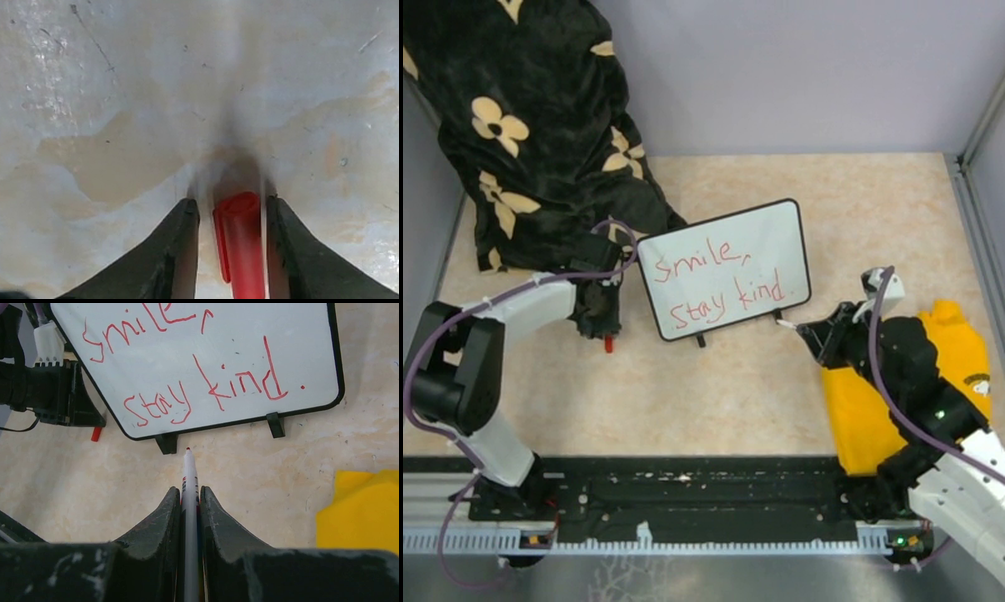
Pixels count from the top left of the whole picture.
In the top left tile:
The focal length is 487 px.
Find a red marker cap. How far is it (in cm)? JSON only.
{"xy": [243, 254], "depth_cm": 15.2}
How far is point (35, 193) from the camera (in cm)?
15.1
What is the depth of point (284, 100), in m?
0.135
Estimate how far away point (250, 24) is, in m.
0.124
